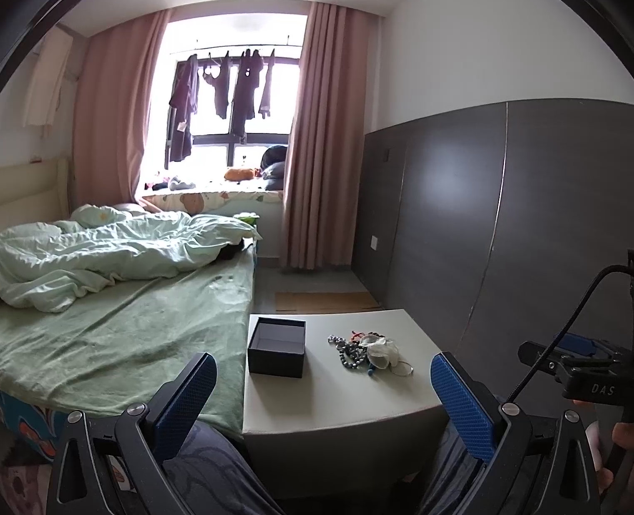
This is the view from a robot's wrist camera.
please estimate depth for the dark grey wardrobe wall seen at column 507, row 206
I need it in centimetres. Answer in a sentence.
Relative to the camera, the dark grey wardrobe wall seen at column 507, row 206 sits at a depth of 67.7 cm.
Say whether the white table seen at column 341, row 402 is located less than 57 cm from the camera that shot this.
Yes.
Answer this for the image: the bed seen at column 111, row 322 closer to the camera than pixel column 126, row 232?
Yes.
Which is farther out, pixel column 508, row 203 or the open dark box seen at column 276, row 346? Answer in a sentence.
In terms of distance to the camera, between pixel column 508, row 203 and the open dark box seen at column 276, row 346 the larger belongs to pixel column 508, row 203.
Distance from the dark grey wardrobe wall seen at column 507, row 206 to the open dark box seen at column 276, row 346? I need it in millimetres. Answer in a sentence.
distance from the open dark box seen at column 276, row 346 to the dark grey wardrobe wall seen at column 507, row 206 is roughly 825 mm
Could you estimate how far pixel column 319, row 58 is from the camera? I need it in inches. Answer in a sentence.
Pixel column 319, row 58 appears at a camera distance of 61.1 in.
